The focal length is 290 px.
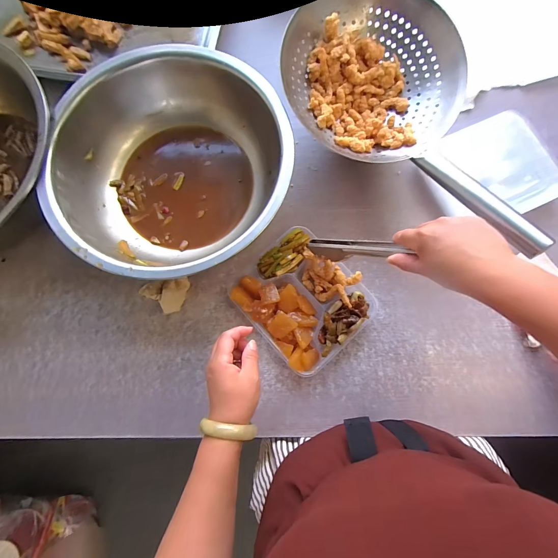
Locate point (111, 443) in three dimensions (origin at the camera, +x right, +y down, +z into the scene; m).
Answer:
(-0.652, 0.640, 1.113)

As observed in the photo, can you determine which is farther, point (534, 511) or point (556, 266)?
point (556, 266)

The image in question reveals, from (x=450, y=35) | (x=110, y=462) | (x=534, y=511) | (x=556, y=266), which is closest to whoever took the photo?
(x=534, y=511)

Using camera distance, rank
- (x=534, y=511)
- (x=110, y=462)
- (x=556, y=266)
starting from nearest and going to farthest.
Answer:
(x=534, y=511), (x=556, y=266), (x=110, y=462)

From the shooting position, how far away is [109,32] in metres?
0.617

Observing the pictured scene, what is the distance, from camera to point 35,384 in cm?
50.1

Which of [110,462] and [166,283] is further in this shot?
[110,462]

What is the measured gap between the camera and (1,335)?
51.4 cm

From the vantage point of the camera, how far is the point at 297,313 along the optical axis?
485mm

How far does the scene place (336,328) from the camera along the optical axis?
472mm

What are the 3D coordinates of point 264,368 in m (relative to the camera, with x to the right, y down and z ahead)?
(-0.024, 0.155, 0.493)

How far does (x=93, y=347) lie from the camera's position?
0.508 m

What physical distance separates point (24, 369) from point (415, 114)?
2.707 feet

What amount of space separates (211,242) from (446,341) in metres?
0.460

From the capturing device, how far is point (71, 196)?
0.473 meters

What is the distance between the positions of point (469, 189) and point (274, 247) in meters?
0.302

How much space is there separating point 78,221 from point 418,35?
64.4cm

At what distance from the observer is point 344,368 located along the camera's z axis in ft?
1.616

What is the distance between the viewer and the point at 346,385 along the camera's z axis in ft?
1.605

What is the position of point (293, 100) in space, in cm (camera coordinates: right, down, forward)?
(2.3, -28.7, 46.1)

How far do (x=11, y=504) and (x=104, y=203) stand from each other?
1151 millimetres

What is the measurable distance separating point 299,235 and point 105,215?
0.349m
